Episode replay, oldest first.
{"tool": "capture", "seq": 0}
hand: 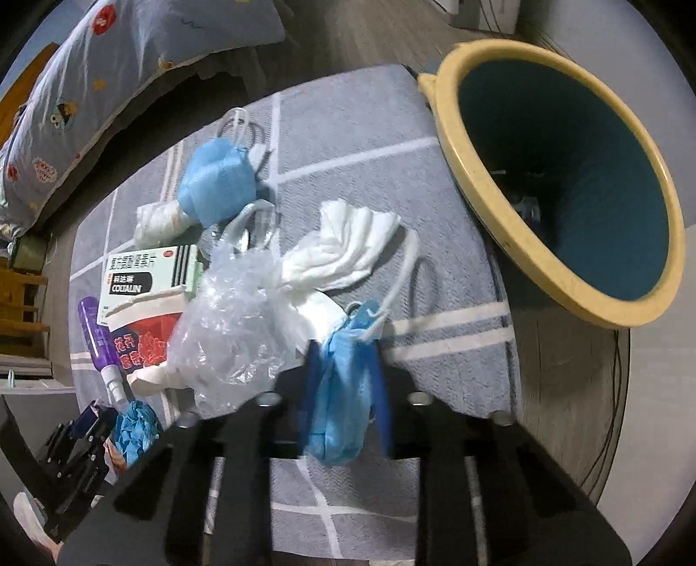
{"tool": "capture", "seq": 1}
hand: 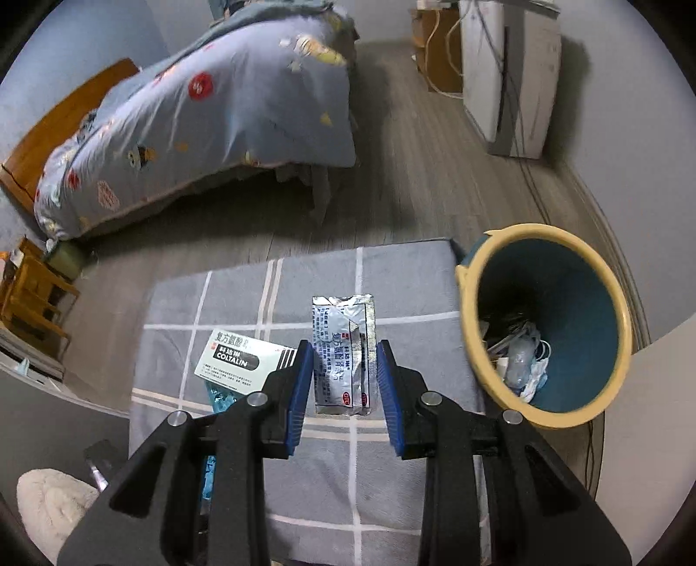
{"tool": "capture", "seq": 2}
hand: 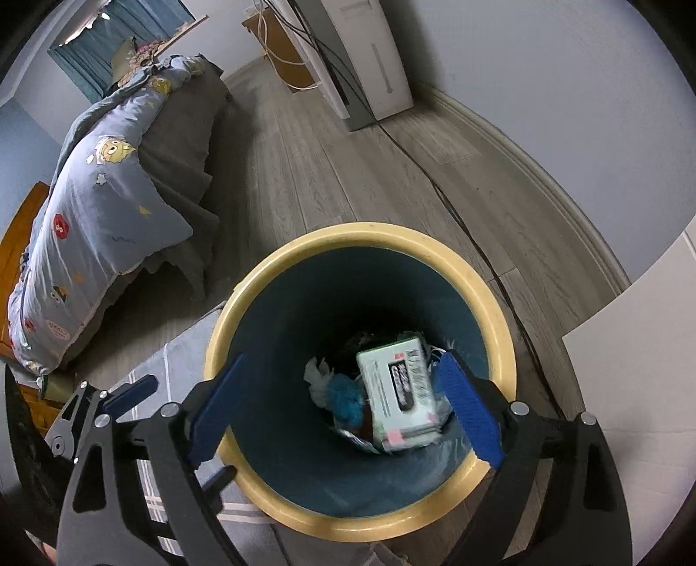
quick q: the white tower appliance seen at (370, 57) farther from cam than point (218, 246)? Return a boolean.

false

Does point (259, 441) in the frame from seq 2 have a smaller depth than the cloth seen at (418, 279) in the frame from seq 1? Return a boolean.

true

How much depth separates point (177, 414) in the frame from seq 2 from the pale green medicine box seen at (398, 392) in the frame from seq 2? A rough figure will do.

23 centimeters

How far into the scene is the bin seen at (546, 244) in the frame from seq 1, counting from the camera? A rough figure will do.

29 centimeters

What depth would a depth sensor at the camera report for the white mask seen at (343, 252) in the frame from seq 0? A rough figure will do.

16 centimeters

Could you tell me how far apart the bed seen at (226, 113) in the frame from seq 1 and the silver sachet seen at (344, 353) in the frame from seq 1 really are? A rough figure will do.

63 centimeters

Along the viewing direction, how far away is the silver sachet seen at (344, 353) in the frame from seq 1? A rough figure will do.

12 centimeters

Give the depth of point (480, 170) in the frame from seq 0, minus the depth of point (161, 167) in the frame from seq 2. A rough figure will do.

-45 centimeters

